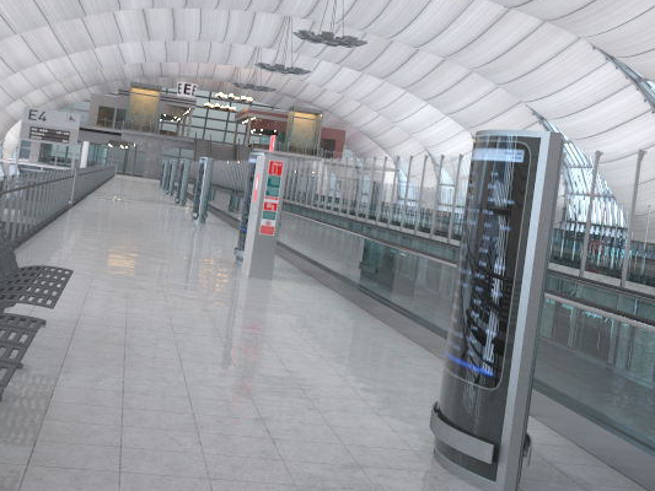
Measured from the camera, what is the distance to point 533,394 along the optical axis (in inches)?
313

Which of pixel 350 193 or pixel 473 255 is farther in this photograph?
pixel 350 193

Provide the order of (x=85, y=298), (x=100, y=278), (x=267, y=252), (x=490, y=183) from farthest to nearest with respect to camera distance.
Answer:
(x=267, y=252) > (x=100, y=278) > (x=85, y=298) > (x=490, y=183)

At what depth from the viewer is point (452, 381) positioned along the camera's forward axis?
6.05m

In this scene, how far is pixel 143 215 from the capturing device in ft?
102

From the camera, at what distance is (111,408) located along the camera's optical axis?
21.3ft

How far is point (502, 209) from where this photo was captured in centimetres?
573

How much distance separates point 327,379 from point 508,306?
2.97m

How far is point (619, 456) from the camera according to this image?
21.5 feet

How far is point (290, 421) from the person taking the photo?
675cm

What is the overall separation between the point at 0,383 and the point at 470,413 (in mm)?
2446

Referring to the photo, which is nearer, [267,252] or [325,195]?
[267,252]

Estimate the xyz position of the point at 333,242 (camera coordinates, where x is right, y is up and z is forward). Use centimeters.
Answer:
(10, 5, 1678)

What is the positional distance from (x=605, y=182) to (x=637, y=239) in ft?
3.33

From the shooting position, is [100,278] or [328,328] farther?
[100,278]

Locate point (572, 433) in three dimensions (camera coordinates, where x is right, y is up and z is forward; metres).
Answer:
(1.62, -1.24, 7.24)

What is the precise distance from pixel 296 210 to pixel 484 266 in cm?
2332

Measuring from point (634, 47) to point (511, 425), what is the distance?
156 feet

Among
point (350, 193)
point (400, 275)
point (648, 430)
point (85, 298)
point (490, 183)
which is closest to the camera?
point (490, 183)

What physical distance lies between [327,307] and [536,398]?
5.74m

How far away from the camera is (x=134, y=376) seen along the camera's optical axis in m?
7.54

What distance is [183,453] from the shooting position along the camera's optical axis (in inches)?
224

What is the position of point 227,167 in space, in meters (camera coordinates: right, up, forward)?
(-4.99, 3.93, 54.82)
